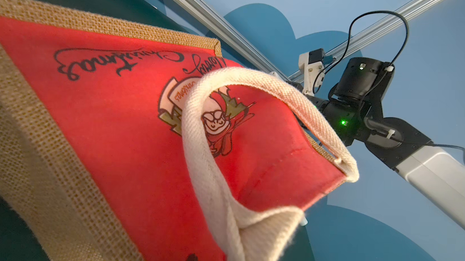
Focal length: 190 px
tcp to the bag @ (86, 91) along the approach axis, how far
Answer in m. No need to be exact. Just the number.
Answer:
0.06
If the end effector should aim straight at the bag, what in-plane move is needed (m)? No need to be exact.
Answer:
left: 0.09 / up: 0.06
